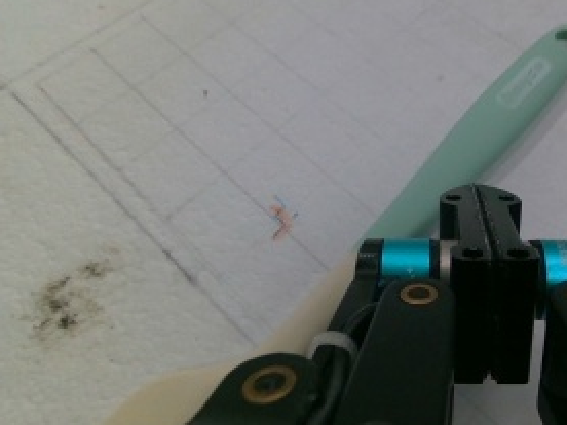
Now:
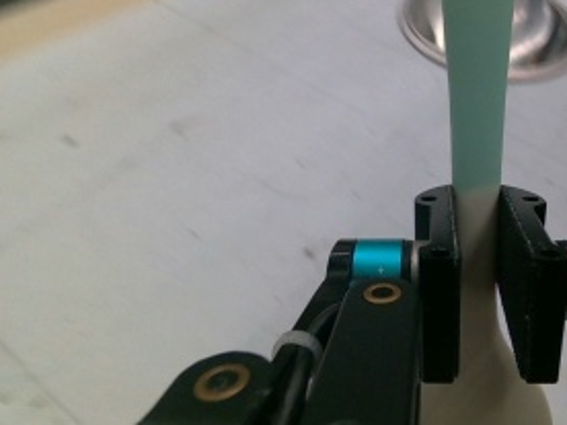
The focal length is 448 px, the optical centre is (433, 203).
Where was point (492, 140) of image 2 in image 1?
moved
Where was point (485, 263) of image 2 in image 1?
moved
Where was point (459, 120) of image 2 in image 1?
moved
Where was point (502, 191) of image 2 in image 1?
on the gripper
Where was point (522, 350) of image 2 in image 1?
on the gripper
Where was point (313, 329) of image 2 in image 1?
on the gripper
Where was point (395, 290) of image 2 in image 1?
on the gripper
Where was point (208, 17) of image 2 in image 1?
out of view
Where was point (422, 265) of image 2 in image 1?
on the gripper
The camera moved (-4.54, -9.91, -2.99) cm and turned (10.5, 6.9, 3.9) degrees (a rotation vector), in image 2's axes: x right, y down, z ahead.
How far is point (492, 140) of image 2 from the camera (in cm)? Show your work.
Match in image 1: it moved, so can't triangulate
Depth ≈ 9.1 cm
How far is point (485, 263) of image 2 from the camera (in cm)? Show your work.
Match in image 1: it moved, so can't triangulate
Depth ≈ 10.0 cm
